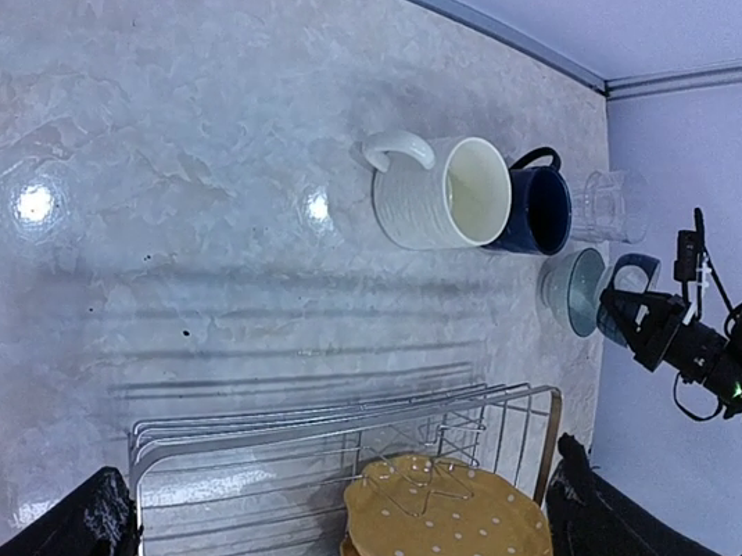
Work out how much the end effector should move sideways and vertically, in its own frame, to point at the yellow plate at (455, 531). right 10.6 centimeters; down 28.8 centimeters
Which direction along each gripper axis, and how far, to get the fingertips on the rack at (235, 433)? left 7.7 centimeters; down 20.5 centimeters; forward 20.7 centimeters
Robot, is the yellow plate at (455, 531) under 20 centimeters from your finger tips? no
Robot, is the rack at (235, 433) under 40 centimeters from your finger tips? yes
